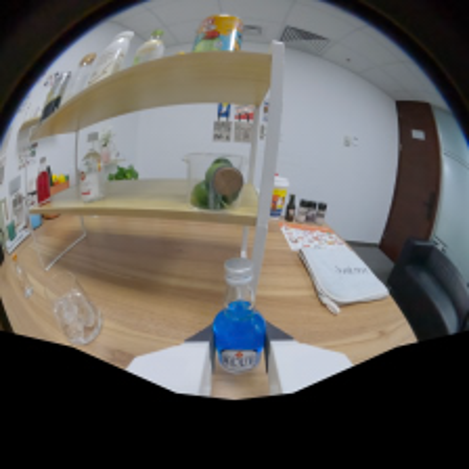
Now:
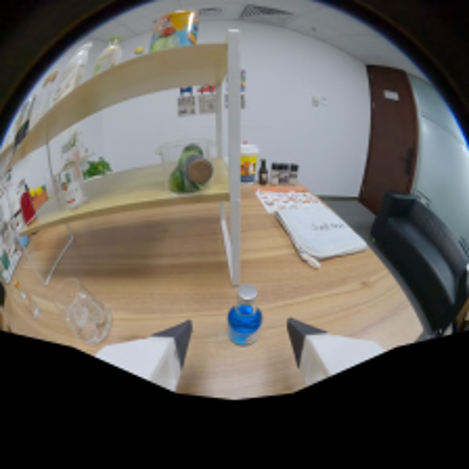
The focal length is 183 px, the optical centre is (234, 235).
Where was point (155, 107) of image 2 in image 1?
[192, 127]
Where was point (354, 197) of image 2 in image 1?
[376, 244]
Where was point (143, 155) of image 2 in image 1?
[173, 174]
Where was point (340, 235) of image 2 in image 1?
[362, 280]
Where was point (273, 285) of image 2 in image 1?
[286, 328]
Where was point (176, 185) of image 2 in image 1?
[200, 199]
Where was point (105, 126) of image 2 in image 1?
[140, 135]
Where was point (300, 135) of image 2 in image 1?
[330, 175]
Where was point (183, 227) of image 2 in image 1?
[200, 250]
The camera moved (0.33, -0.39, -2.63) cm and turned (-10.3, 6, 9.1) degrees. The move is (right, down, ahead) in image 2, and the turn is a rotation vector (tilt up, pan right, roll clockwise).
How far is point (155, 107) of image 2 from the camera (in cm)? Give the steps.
Same point in image 1: (192, 127)
Lens distortion: too large to triangulate
Depth ≈ 142.7 cm
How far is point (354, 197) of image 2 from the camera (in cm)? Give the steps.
Same point in image 1: (376, 244)
Lens distortion: too large to triangulate
Depth ≈ 246.7 cm
